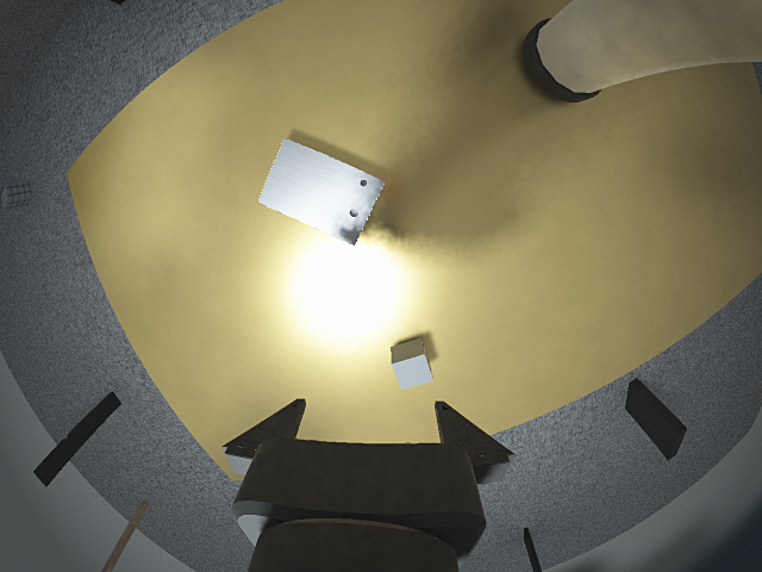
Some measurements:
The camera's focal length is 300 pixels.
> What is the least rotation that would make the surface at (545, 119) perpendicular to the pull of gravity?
About 0°
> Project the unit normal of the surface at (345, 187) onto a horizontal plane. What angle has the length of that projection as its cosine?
About 90°
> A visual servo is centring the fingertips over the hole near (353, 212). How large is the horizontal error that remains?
About 3.5 in
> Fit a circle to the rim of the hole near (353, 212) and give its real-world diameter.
About 0.3 in
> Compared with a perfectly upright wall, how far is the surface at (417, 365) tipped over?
About 90°
